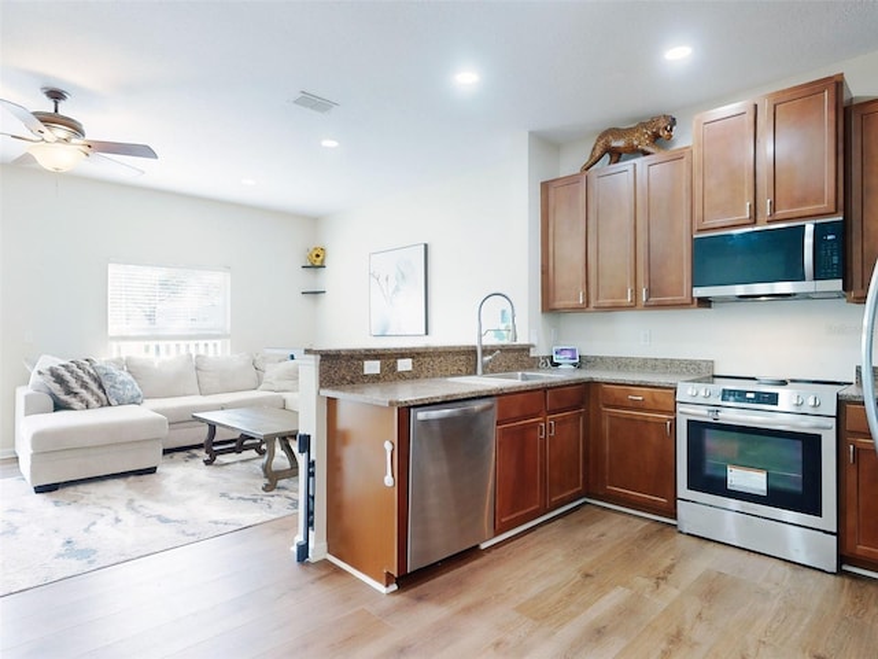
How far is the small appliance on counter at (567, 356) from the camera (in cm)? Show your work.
Endpoints: (551, 356), (579, 356)
Physical size ≈ 22.4 cm
Apparent size = 579 - 551 = 28 px
Focal length ≈ 500 px
Distance = focal length * physical size / apparent size = 500 * 22.4 / 28 = 400.0 cm
